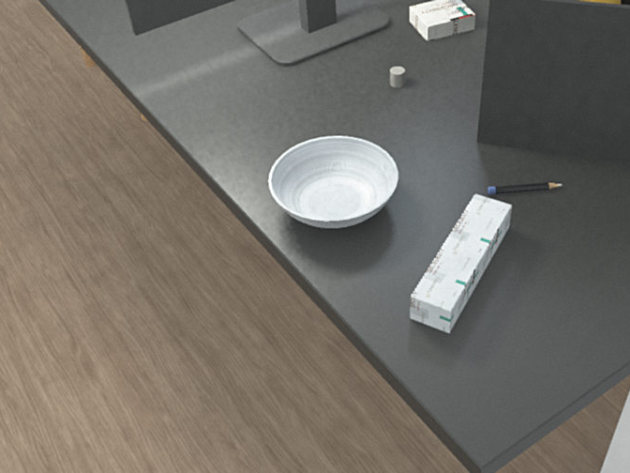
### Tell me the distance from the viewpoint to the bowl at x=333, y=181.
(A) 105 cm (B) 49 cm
A

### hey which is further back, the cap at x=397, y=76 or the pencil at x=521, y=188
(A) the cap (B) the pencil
A

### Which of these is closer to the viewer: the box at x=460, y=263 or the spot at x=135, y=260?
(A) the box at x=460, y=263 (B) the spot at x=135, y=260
A

